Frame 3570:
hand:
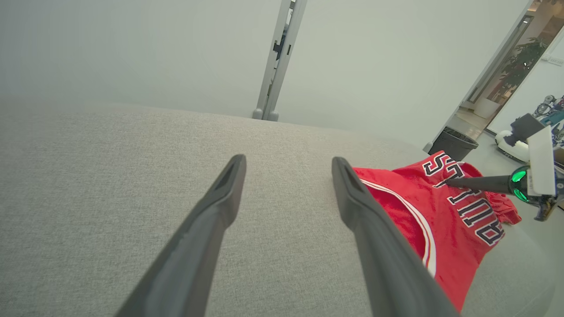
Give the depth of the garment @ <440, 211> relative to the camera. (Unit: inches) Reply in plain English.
Measured from the camera, the garment @ <440, 211> is 12.3 in away.

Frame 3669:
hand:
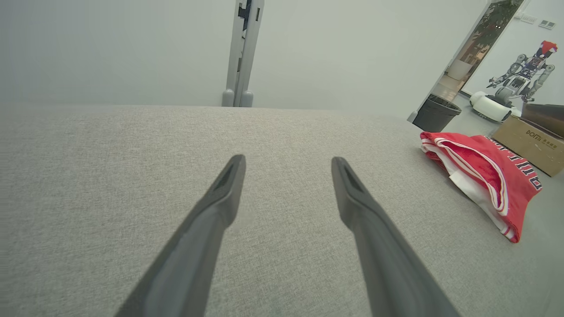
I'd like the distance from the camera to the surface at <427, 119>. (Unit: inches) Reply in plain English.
In this image, the depth of the surface at <427, 119> is roughly 48.5 in.

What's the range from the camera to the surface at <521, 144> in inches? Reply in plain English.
In this image, the depth of the surface at <521, 144> is roughly 72.5 in.

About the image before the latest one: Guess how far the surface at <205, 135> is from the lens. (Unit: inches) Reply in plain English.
The depth of the surface at <205, 135> is 14.6 in.

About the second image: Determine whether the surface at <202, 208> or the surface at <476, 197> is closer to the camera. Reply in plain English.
Comparing how far the surface at <202, 208> and the surface at <476, 197> are from the camera, the nearer is the surface at <202, 208>.

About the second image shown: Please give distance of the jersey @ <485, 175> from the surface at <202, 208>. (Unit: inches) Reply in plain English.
Taking depth into account, the jersey @ <485, 175> and the surface at <202, 208> are 19.1 in apart.

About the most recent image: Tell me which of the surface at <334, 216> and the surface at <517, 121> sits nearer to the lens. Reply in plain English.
The surface at <334, 216> and the surface at <517, 121> differ in depth, and the closer of them is the surface at <334, 216>.

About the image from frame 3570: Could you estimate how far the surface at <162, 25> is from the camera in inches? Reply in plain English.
The camera sees the surface at <162, 25> at a depth of 24.5 in.

